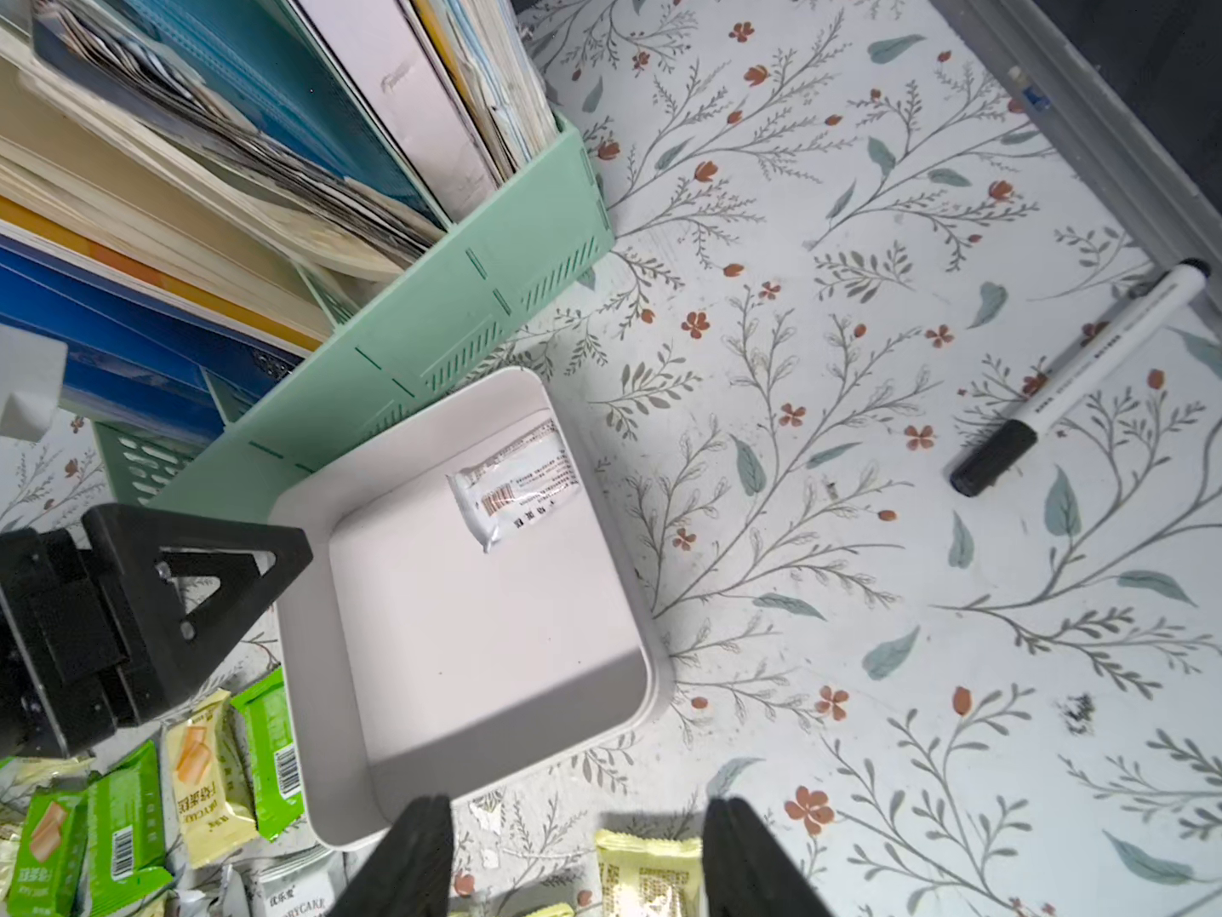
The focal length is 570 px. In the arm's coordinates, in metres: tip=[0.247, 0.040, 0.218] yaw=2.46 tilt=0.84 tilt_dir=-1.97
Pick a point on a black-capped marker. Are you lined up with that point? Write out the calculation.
Black-capped marker: pixel (1072, 390)
Where the gripper would land if lowered straight down: (712, 750)
Offset right in the picture ≈ 0.179 m
Offset up in the picture ≈ 0.151 m
Picture right, in the arm's axes = (cos(yaw), sin(yaw)) = (cos(2.46), sin(2.46)) = (-0.777, 0.630)
Picture up, in the arm's axes = (-sin(yaw), cos(yaw)) = (-0.630, -0.777)
Move = offset right * picture right + offset up * picture up = 0.179 * (-0.777, 0.630) + 0.151 * (-0.630, -0.777) = (-0.234, -0.005) m
Target = tip + move = (0.247, 0.040) + (-0.234, -0.005) = (0.013, 0.035) m
Length of the move = sqrt((-0.234)^2 + (-0.005)^2) = 0.234 m
Lined up (within 0.02 m)? 0.234 >= 0.02, so no
